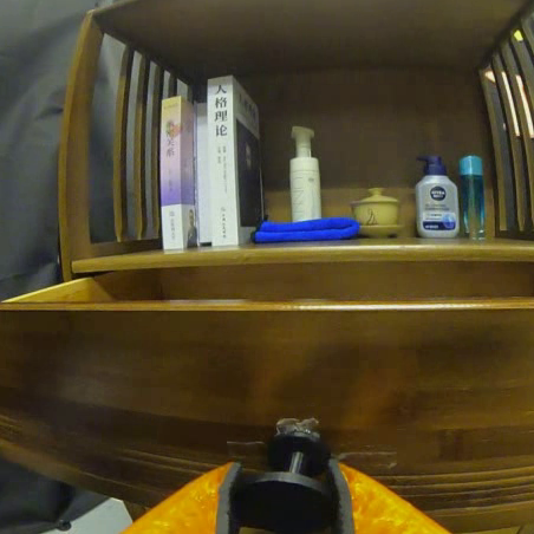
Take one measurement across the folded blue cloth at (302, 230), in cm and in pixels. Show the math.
True size: about 13.6 cm
Opposite edges: (255, 234), (360, 227)
Apparent size = sqrt((360 - 255)^2 + (234 - 227)^2) = 105 px
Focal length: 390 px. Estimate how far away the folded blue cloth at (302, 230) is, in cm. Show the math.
Depth = focal length * true size / apparent size = 390 * 13.6 / 105 = 50.5 cm
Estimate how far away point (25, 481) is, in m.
0.779
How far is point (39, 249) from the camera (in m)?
0.786
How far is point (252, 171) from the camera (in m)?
0.530
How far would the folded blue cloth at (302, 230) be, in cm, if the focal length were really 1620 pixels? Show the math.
Depth = focal length * true size / apparent size = 1620 * 13.6 / 105 = 209.8 cm
